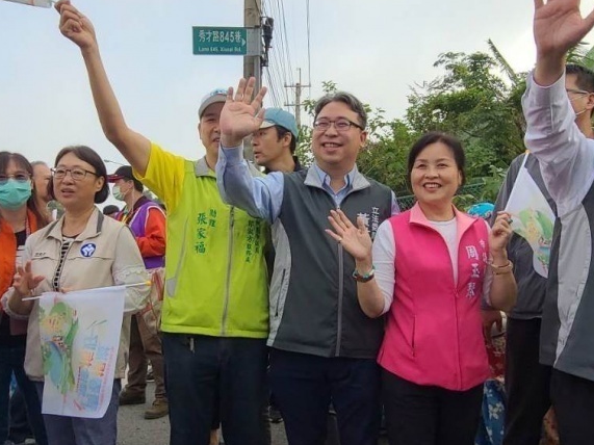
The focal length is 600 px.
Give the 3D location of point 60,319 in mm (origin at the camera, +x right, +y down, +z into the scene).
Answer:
(-1050, 439, 2714)

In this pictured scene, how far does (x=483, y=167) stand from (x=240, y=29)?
5.46 meters

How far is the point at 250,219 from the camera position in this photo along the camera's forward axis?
114 inches

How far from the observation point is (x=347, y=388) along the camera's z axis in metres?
2.67

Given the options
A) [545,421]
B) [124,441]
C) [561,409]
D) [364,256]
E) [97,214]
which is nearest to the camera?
[561,409]

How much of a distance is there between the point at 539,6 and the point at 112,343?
213cm

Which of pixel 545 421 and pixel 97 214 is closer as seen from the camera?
pixel 97 214

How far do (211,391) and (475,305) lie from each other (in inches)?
49.6

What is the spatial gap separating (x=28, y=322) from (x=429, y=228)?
2033 millimetres

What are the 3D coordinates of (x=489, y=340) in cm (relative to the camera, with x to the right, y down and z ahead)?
(108, 66, 332)

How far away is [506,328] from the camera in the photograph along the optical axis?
3311 millimetres

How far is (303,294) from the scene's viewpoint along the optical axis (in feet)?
8.78

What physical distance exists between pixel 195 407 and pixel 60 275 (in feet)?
2.88

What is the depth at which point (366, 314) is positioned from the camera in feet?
8.56

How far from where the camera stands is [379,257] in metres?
2.60

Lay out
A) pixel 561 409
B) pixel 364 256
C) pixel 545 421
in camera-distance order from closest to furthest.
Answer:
1. pixel 561 409
2. pixel 364 256
3. pixel 545 421

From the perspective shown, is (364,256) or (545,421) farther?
(545,421)

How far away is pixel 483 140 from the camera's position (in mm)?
12235

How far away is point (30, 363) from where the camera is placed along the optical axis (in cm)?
288

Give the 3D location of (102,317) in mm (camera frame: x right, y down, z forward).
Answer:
(-857, 425, 2685)

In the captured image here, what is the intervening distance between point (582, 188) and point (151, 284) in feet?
6.77

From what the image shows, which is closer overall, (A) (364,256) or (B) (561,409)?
(B) (561,409)

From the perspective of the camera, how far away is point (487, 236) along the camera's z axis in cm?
266
